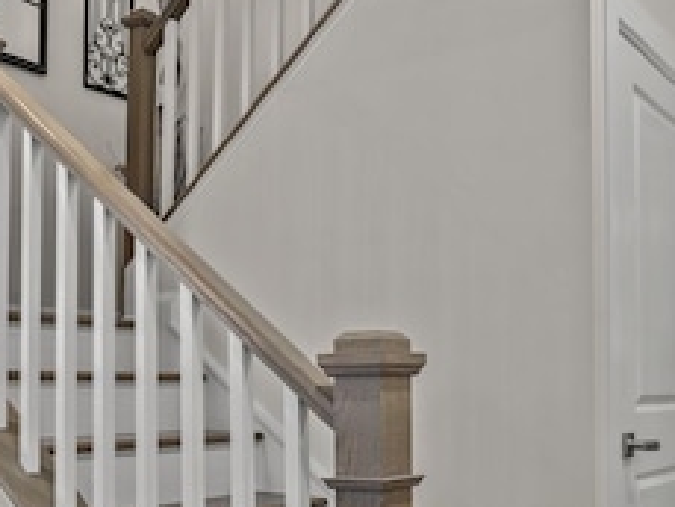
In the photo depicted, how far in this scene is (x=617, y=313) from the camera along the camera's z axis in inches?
97.3

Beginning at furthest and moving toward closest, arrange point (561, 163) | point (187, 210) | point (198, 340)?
point (187, 210)
point (561, 163)
point (198, 340)

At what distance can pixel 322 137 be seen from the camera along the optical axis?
116 inches

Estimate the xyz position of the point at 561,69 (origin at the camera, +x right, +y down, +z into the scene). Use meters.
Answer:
(0.59, -0.46, 2.52)

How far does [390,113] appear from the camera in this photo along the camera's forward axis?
2.81 meters

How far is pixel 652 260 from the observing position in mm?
2800

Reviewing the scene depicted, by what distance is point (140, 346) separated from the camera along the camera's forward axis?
1.81 metres

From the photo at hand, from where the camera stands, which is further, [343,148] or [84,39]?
[84,39]

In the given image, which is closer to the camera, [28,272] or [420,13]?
[28,272]

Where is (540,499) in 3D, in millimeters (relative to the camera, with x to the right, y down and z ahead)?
(544, 659, 2406)

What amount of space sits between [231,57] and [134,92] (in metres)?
0.45

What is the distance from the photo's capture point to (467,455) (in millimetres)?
2578

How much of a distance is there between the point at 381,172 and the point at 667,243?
0.93 meters

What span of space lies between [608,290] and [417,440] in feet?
2.30

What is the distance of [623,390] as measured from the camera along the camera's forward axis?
2.48 metres

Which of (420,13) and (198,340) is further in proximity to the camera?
(420,13)

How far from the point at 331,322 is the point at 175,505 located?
715 mm

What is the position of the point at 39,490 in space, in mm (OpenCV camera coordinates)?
(-650, 522, 1995)

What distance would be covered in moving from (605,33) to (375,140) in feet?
2.30

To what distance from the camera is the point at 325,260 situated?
114 inches

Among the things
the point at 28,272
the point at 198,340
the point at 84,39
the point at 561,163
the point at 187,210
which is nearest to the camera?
the point at 198,340

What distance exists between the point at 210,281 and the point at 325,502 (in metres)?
1.24

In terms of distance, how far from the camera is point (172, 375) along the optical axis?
3.14 meters
